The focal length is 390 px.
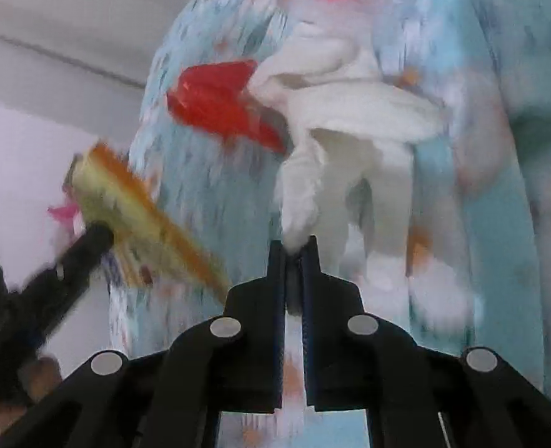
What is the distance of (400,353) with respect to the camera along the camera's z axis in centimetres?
7.4

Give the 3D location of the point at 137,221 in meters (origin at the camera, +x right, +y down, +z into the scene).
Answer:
(-0.075, 0.000, 0.201)

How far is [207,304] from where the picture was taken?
0.276m

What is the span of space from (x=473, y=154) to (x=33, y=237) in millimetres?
1872

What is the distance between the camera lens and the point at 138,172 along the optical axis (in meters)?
0.485

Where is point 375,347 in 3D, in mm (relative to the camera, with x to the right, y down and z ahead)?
(20, 27, 77)

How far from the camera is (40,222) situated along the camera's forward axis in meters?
1.564

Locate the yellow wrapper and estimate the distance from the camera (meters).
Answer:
[143, 214], 0.195 meters

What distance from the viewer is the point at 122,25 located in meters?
1.161

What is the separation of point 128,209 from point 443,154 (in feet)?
0.519

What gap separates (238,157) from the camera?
27.9 centimetres

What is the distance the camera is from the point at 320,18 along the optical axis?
226 millimetres

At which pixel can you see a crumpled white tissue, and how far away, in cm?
(343,127), 15.1 cm

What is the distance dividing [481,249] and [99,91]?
1.502 m

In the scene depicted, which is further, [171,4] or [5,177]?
[5,177]

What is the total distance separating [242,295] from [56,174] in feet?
5.229

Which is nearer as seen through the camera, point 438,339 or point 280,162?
point 438,339

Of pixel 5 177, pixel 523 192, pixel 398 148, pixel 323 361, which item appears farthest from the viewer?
pixel 5 177

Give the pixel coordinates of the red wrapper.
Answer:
[218,105]

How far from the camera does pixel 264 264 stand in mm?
230
